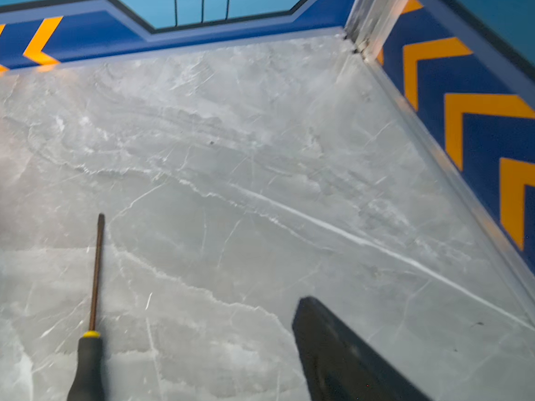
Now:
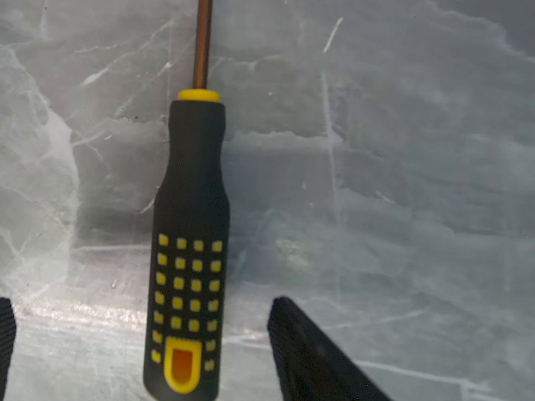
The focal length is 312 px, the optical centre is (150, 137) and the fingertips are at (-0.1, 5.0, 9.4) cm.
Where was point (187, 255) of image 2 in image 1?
out of view
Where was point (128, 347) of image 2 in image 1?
out of view
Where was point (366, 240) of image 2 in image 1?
out of view
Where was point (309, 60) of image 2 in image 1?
[140, 313]
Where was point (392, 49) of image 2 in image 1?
[172, 305]
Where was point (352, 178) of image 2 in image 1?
[166, 373]
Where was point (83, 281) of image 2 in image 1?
out of view
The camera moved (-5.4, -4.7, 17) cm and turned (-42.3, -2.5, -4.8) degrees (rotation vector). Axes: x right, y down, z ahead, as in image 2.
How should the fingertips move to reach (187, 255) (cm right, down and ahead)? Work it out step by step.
Same point in image 1: out of view, so can't triangulate
Depth by eye ≈ 9.6 cm
Right of the camera ≈ 1.2 cm
Down from the camera ≈ 3.4 cm
From the fingertips = (right, down, depth) - fingertips = (1.2, 3.4, 9.6) - (-0.1, 5.0, 9.4) = (1.3, -1.6, 0.2) cm
If I closed now, would that point be between the fingertips? maybe
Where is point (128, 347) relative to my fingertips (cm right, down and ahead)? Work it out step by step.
Same point in image 1: out of view, so can't triangulate
Depth by eye ≈ 12.5 cm
Right of the camera ≈ -0.9 cm
Down from the camera ≈ 7.9 cm
From the fingertips = (right, down, depth) - fingertips = (-0.9, 7.9, 12.5) - (-0.1, 5.0, 9.4) = (-0.8, 2.9, 3.1) cm
If I closed now, would that point be between the fingertips? no
